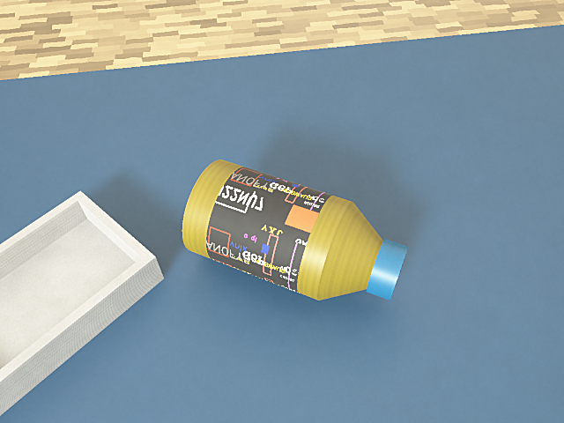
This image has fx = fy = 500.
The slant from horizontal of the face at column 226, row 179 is 3°.
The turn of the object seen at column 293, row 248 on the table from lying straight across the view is 24°.
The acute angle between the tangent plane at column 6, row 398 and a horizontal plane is 90°.
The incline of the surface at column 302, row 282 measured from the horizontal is 82°.
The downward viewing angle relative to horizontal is 52°.
